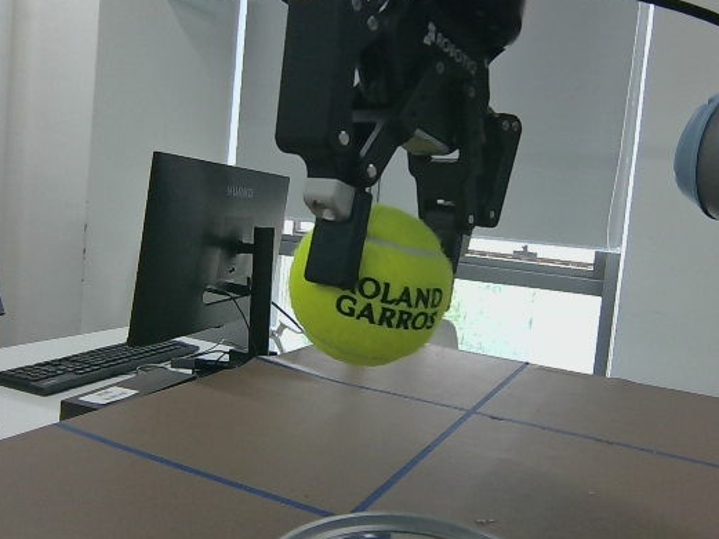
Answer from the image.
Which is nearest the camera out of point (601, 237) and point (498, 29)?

Point (498, 29).

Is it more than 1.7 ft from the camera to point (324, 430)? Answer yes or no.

Yes.

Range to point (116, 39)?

7.6 ft.

